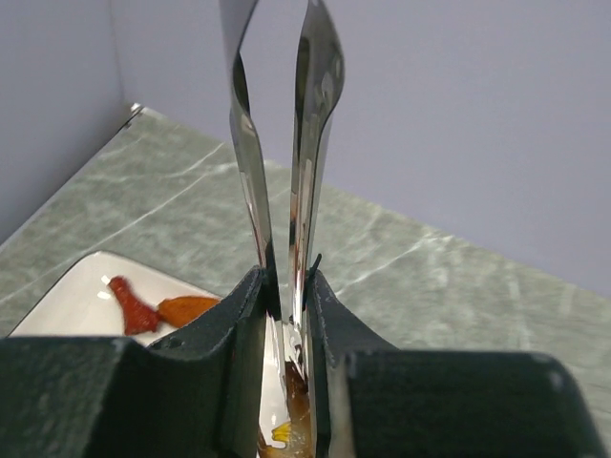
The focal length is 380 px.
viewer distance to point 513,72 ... 34.2 cm
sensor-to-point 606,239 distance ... 44.2 cm
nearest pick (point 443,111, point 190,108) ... point 443,111
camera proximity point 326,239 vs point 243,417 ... point 243,417
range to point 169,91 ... 48.2 cm
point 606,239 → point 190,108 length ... 54.2 cm
